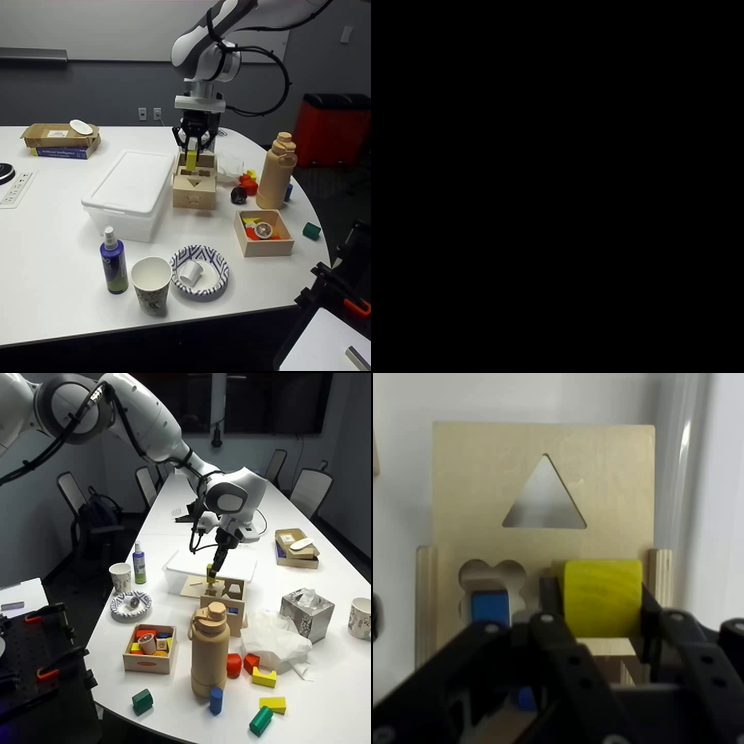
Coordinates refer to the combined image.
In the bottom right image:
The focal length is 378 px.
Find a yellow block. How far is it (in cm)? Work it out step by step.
Pixel: (603, 599)
Edge pixels: (563, 599), (642, 598)
Apparent size = sqrt((642 - 563)^2 + (599 - 598)^2) = 79 px
True size ≈ 3.0 cm
Depth = focal length * true size / apparent size = 378 * 3.0 / 79 = 14.4 cm
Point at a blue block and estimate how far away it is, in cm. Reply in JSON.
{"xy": [490, 607], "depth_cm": 30.2}
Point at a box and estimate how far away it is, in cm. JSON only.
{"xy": [476, 491], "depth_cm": 21.2}
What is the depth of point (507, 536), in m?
0.215
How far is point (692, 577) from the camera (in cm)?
23.3
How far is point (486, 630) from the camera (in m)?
0.117
